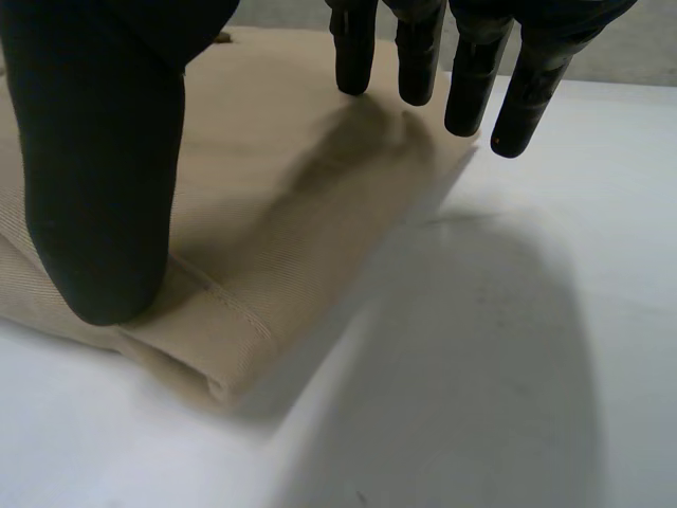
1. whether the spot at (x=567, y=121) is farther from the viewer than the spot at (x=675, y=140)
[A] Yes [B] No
A
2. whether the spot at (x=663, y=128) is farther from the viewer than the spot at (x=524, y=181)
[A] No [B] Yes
B
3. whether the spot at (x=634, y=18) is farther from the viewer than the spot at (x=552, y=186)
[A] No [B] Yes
B
